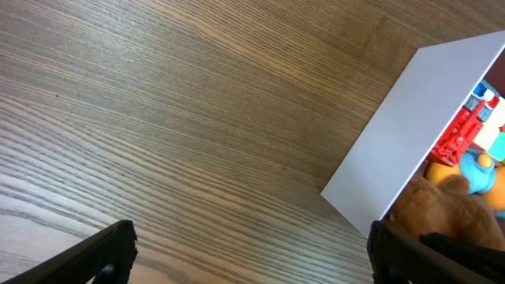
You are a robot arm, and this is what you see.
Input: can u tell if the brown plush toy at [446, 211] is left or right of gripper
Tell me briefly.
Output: The brown plush toy at [446, 211]? right.
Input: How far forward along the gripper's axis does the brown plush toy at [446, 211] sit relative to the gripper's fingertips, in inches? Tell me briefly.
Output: That'd be 4.7 inches.
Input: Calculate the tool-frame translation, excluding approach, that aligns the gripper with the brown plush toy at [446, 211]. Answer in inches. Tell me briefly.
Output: Move 7.3 inches to the right and 3.7 inches down.
